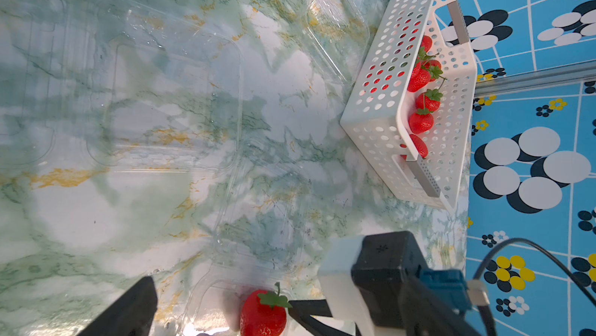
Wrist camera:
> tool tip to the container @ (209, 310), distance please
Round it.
Approx. 15 cm
